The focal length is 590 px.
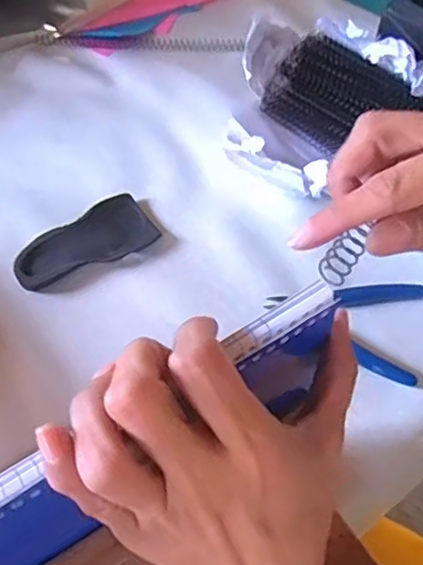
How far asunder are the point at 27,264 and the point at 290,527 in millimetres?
342

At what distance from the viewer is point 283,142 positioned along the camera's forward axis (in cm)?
55.0

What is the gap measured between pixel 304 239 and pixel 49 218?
344 millimetres

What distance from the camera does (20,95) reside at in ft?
1.980

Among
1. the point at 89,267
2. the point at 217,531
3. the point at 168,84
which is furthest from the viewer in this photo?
the point at 168,84

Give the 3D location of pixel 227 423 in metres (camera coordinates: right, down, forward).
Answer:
(0.006, 0.047, 0.197)

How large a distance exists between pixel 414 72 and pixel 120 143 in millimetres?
274

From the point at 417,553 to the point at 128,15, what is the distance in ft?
2.054

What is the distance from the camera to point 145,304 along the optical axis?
47.8 centimetres

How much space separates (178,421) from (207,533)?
0.046 m

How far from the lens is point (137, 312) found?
47.4 cm

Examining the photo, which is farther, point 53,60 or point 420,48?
point 53,60

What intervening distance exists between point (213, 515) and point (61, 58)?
0.550 m

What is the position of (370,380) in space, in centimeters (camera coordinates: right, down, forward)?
(11.8, 7.3, 43.4)

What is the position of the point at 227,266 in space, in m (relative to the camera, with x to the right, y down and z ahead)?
(0.014, -0.013, 0.497)

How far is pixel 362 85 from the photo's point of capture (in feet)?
1.777

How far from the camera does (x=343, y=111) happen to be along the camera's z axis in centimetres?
54.4

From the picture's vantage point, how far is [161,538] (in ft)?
0.682

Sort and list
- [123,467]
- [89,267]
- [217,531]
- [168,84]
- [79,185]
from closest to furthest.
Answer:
[123,467]
[217,531]
[89,267]
[79,185]
[168,84]

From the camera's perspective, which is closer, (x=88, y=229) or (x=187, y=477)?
(x=187, y=477)

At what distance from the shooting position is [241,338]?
0.720ft

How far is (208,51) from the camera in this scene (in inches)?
24.31

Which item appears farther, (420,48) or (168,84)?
(168,84)
